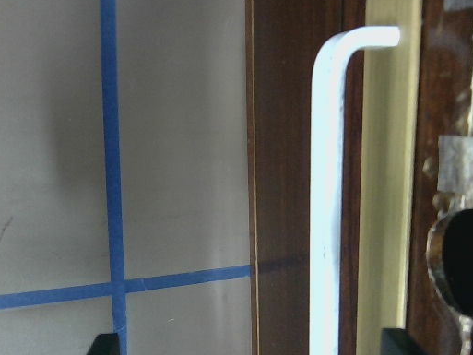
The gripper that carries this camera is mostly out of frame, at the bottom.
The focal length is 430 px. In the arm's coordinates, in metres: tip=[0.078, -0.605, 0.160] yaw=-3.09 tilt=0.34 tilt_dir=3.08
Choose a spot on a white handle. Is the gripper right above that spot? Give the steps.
White handle: at (335, 53)
Going straight down, the gripper lands at: (158, 234)
Error right in the picture ~ 0.038 m
Error up in the picture ~ 0.105 m
Picture right, in the arm's axes = (cos(yaw), sin(yaw)) = (cos(-3.09), sin(-3.09)) = (-0.999, -0.052)
Picture up, in the arm's axes = (-sin(yaw), cos(yaw)) = (0.052, -0.999)
Move = error right * picture right + error up * picture up = 0.038 * (-0.999, -0.052) + 0.105 * (0.052, -0.999) = (-0.033, -0.107) m
Target = tip + move = (0.078, -0.605) + (-0.033, -0.107) = (0.045, -0.712) m
Length of the move = sqrt((-0.033)**2 + (-0.107)**2) = 0.112 m
Lined up (within 0.02 m)? 0.112 >= 0.02, so no
